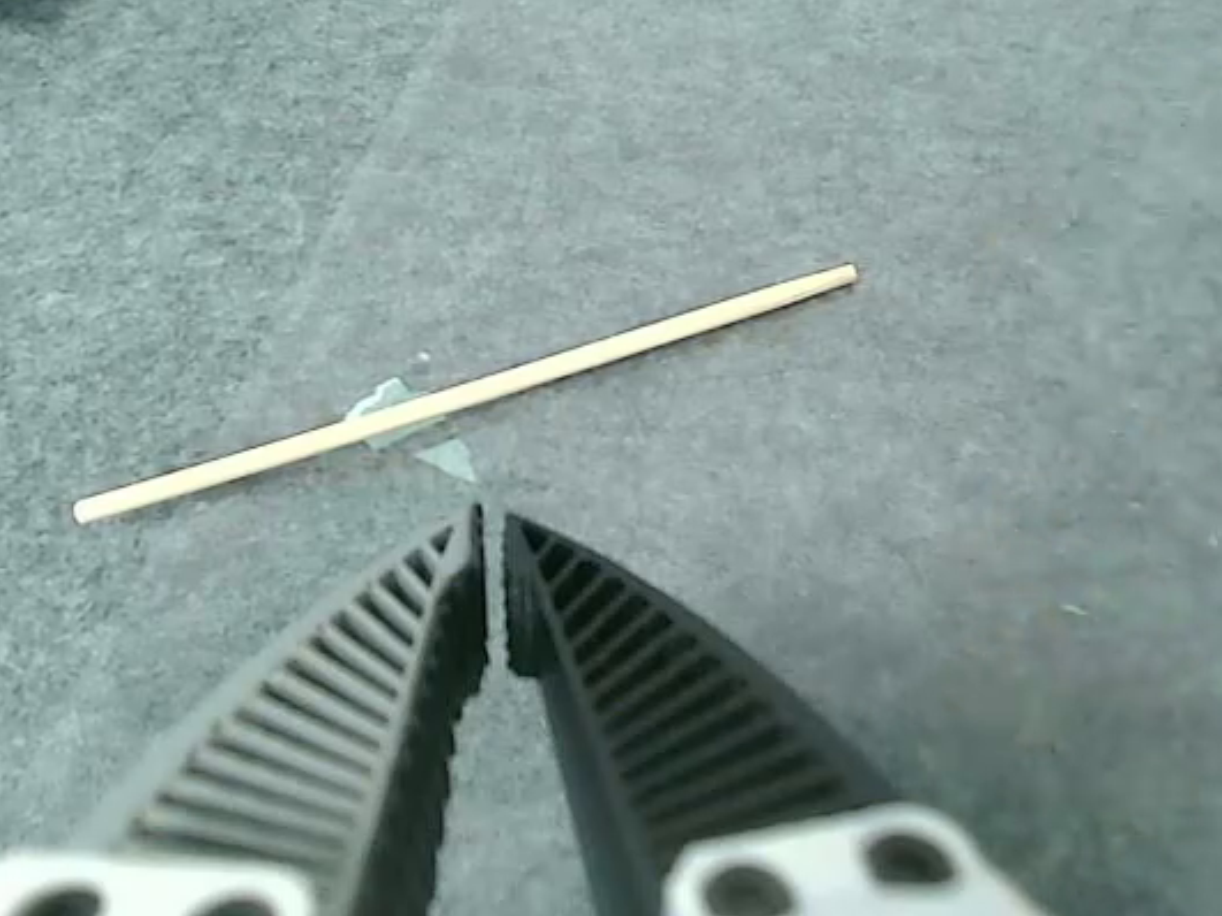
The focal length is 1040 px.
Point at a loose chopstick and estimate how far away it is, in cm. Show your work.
Pixel: (456, 392)
Edges: (74, 516), (856, 274)
Size in pixels = √((856 - 74)² + (516 - 274)²) = 819 px
Physical size ≈ 19.3 cm
Depth = focal length × physical size / size in pixels = 1040 × 19.3 / 819 = 24.5 cm
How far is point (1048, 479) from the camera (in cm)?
22.2
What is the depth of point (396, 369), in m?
0.256
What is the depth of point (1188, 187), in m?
0.261
